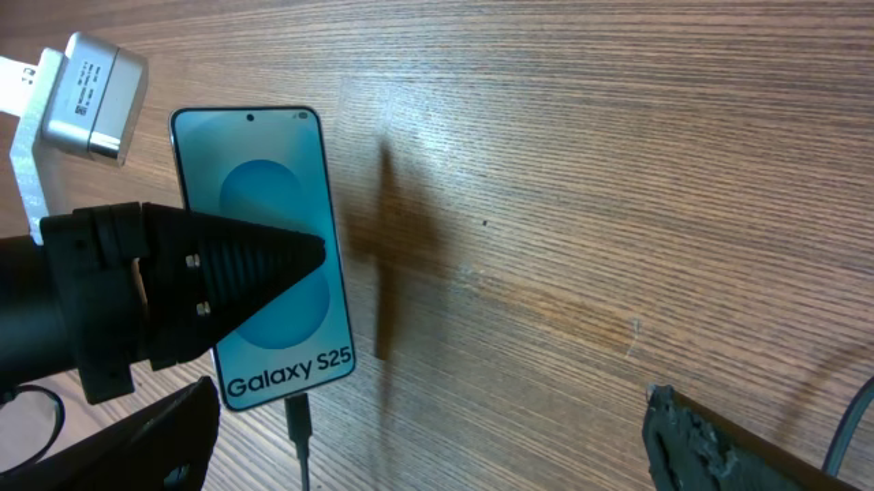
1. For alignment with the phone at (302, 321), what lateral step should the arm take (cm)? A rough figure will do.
Just about 6 centimetres to the left.
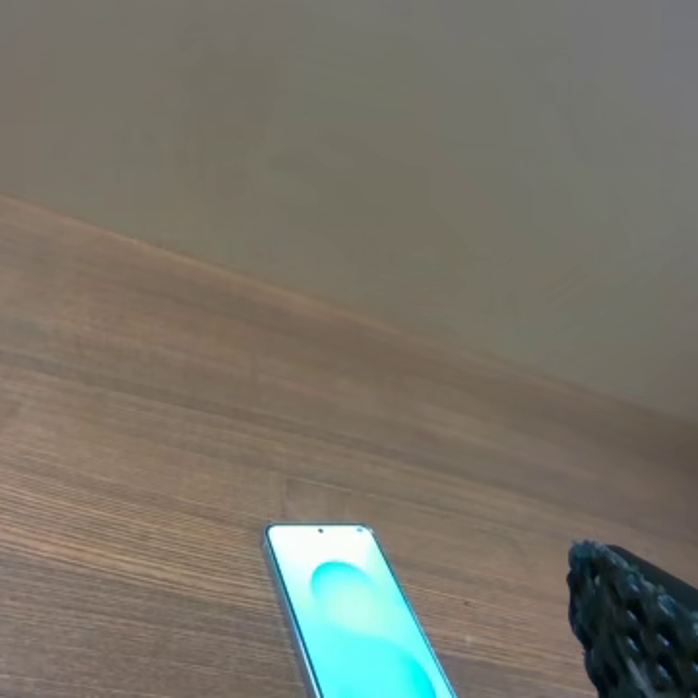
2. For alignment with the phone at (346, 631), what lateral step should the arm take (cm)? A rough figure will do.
Just about 3 centimetres to the right.
